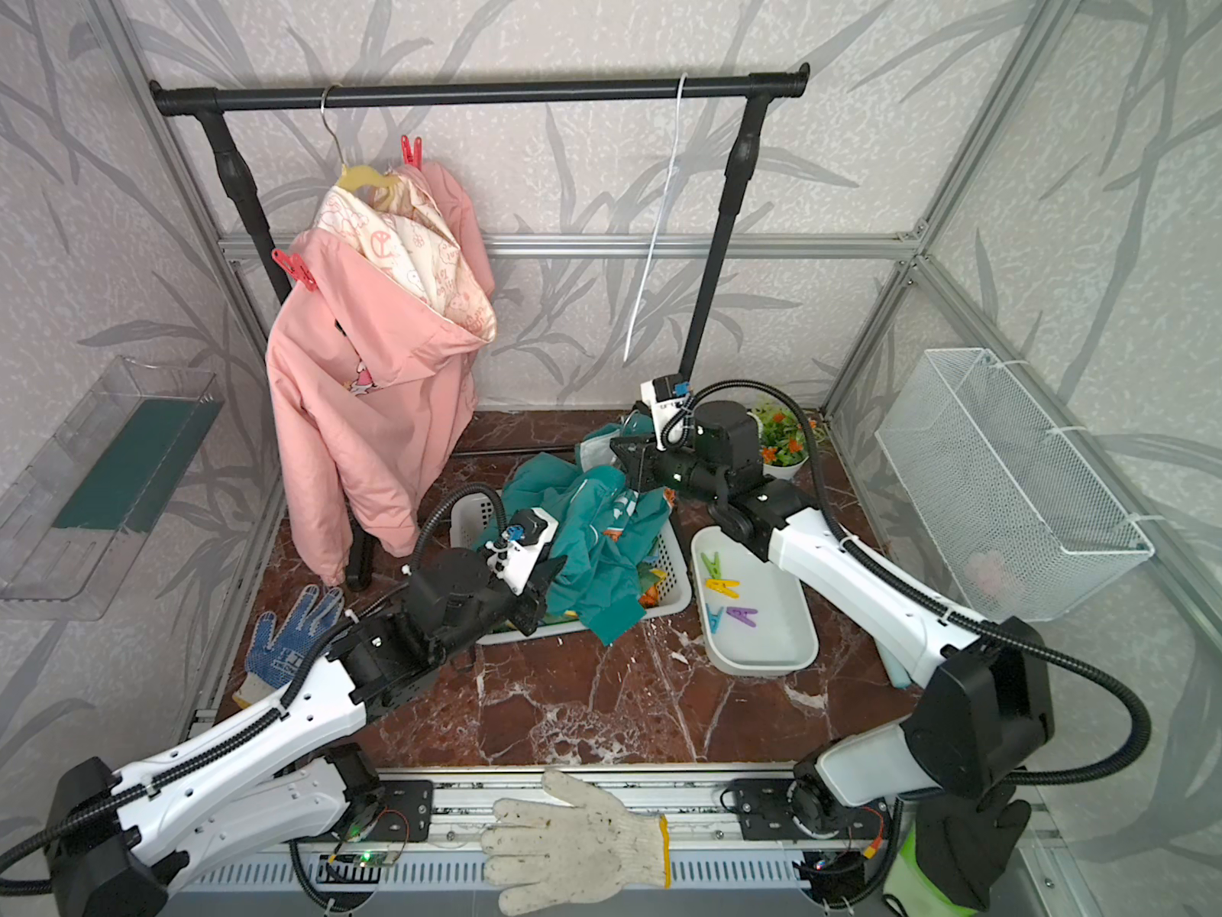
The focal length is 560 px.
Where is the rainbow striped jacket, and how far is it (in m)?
(649, 578), 0.880 m
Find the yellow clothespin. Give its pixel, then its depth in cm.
(715, 584), 95.2 cm
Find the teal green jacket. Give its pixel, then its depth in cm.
(596, 514), 72.7 cm
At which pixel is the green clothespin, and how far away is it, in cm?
(713, 566), 97.6 cm
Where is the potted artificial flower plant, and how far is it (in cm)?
(785, 439), 98.3 cm
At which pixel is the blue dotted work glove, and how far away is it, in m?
(271, 655), 0.889 m
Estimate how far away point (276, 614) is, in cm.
93.0
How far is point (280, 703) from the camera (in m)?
0.48
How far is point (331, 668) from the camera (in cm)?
50.9
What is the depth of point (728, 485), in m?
0.61
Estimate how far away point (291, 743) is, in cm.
46.7
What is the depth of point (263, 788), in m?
0.57
